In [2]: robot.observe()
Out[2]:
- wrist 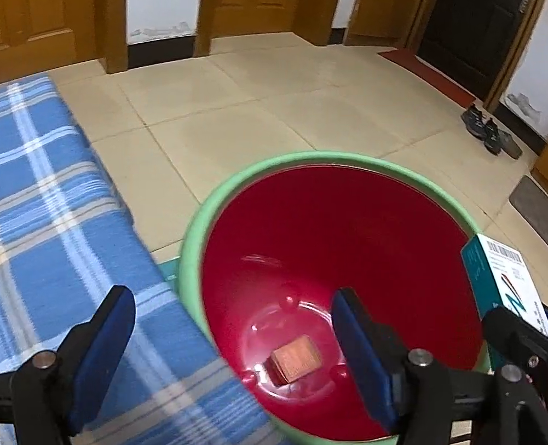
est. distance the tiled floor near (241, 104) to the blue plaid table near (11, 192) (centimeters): 123.8
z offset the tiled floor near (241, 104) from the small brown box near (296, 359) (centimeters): 94.4
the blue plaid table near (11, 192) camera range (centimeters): 16.8
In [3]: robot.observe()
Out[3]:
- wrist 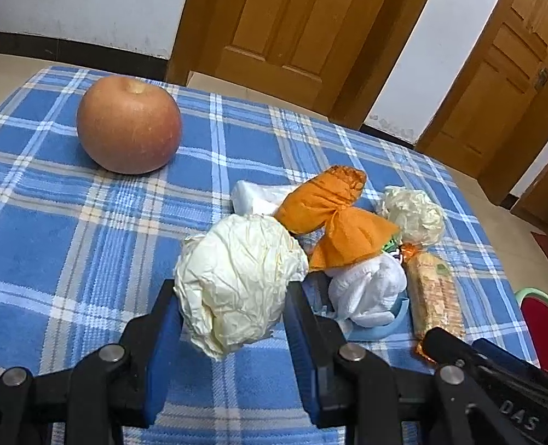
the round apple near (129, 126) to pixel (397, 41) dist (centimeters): 150.0
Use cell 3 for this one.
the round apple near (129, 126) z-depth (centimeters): 18.7
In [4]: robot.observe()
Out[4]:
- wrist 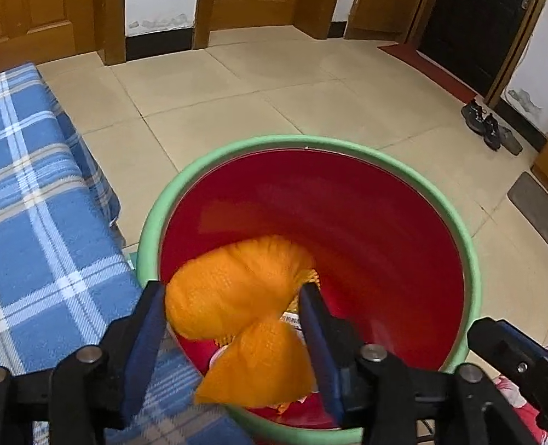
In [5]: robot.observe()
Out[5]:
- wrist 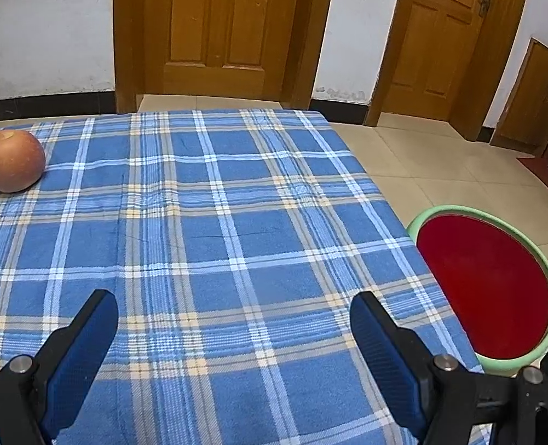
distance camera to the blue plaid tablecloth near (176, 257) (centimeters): 26.8
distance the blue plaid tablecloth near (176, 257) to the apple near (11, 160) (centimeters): 19.6
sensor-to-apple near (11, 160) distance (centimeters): 25.1
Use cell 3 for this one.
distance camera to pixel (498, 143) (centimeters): 198.4
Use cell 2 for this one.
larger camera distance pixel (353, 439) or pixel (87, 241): pixel (353, 439)
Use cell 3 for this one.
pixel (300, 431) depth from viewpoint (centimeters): 15.0
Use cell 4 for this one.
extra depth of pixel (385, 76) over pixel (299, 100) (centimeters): 42.8
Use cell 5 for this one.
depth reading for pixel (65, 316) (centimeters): 20.7
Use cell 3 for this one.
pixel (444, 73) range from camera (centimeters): 140.8
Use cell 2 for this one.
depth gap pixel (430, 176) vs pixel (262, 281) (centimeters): 88.2
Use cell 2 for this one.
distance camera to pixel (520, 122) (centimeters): 187.8
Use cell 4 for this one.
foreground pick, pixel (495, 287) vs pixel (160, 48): pixel (495, 287)
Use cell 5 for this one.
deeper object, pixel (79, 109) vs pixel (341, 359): pixel (79, 109)
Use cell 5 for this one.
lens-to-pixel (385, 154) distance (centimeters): 163.0
